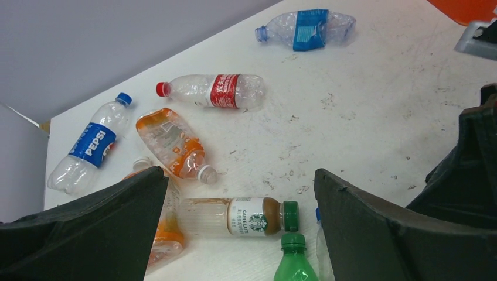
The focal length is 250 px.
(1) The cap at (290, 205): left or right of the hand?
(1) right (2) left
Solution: (1) right
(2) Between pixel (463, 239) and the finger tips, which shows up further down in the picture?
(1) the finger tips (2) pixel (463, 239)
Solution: (2) pixel (463, 239)
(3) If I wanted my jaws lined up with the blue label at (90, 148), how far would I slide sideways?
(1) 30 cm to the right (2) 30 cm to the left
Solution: (2) 30 cm to the left
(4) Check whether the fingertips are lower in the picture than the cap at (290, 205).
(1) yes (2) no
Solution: (2) no
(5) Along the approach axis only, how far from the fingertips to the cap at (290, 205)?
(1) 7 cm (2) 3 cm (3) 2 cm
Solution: (1) 7 cm
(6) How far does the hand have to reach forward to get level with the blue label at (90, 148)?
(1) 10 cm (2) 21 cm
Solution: (2) 21 cm
